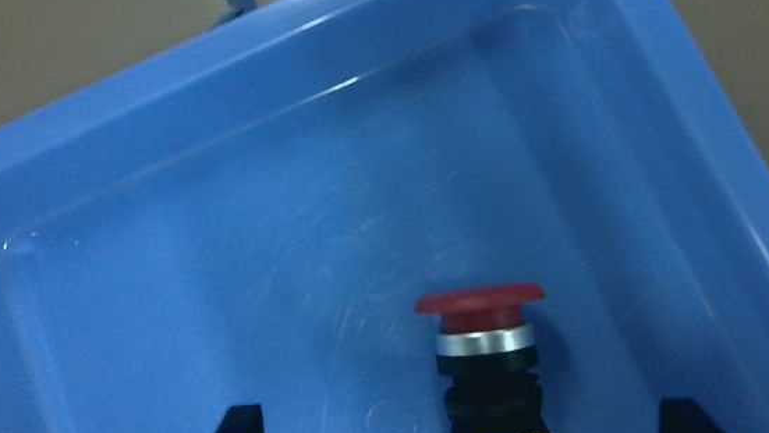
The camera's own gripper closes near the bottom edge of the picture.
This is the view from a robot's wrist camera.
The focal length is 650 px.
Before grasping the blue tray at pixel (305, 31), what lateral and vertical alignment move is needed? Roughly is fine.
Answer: Left: 4 cm / up: 10 cm
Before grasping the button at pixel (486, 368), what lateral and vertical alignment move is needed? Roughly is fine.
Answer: Right: 1 cm / up: 1 cm
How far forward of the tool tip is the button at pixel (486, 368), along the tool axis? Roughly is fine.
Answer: 2 cm
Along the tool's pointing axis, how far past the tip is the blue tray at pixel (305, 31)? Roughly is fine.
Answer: 5 cm
